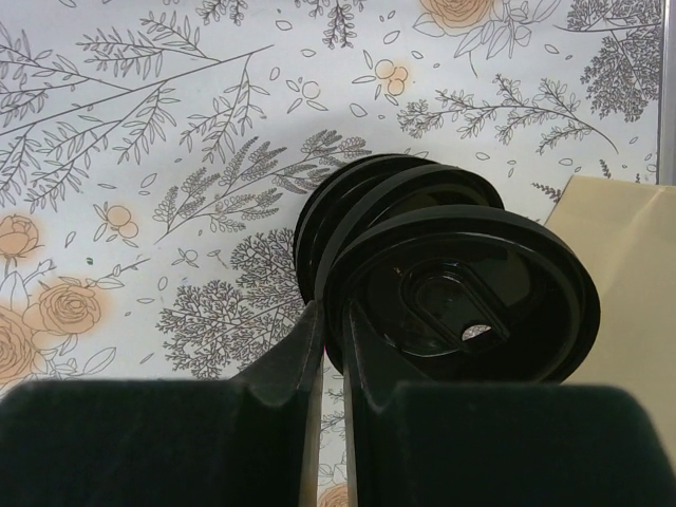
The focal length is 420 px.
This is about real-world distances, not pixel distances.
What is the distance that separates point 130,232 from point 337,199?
102mm

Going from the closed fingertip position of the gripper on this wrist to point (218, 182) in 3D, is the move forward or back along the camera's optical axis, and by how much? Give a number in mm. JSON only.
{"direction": "forward", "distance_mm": 46}

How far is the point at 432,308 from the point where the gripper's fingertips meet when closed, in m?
0.036

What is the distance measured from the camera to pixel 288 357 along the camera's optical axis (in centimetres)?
9.2

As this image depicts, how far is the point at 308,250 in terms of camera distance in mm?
174

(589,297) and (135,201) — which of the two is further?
(135,201)

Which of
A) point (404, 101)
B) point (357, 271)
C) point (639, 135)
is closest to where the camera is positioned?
point (357, 271)

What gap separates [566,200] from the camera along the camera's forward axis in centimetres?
22.5

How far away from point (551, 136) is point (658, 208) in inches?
2.63

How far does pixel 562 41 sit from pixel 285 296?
19.3 centimetres

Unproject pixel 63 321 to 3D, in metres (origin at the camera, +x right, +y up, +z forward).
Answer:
(-0.133, -0.031, 0.199)

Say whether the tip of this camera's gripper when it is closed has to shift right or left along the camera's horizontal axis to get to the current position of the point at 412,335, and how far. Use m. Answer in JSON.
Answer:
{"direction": "right", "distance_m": 0.030}

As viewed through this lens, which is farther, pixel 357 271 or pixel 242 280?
pixel 242 280

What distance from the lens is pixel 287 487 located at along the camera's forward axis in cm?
6.8

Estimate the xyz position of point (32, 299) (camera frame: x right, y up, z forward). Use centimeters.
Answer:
(-14.4, -1.9, 19.3)

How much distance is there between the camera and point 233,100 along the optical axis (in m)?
0.186

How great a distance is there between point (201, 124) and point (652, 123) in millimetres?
245

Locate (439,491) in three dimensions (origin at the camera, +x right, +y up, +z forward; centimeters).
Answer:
(0.8, -1.8, 3.2)

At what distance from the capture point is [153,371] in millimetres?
215

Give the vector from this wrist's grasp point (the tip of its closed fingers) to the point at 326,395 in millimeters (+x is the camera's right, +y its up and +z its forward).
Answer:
(-5, -60, 91)

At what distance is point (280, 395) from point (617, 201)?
197 mm

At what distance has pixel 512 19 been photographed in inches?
7.91

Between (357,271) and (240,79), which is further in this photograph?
(240,79)

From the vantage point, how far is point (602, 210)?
20.0 cm

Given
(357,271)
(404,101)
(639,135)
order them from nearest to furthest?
(357,271) < (404,101) < (639,135)

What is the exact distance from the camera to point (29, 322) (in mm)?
195

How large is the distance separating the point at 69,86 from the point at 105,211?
2.12 inches
